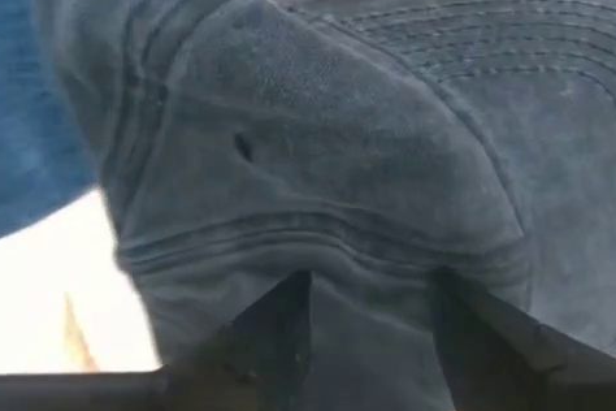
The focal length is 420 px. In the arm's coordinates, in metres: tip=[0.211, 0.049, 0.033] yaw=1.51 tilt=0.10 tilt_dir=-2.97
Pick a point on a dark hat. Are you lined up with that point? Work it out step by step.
Dark hat: pixel (352, 150)
Going straight down, the gripper lands at: (376, 282)
Error right in the image ≈ -0.007 m
Error up in the image ≈ 0.035 m
Image right, in the arm's axes = (cos(yaw), sin(yaw)) = (cos(1.51), sin(1.51)) = (0.061, 0.998)
Image up, in the arm's axes = (-sin(yaw), cos(yaw)) = (-0.998, 0.061)
Move = error right * image right + error up * image up = -0.007 * (0.061, 0.998) + 0.035 * (-0.998, 0.061) = (-0.035, -0.005) m
Target = tip + move = (0.211, 0.049) + (-0.035, -0.005) = (0.176, 0.044) m
Length of the move = sqrt((-0.035)^2 + (-0.005)^2) = 0.035 m
Lined up (within 0.02 m)? 0.035 >= 0.02, so no
